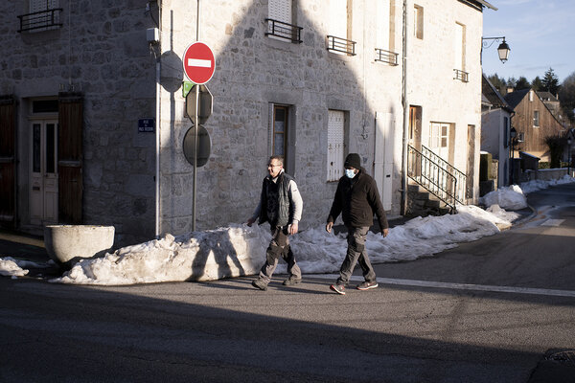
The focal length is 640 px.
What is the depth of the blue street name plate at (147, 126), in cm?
1060.9
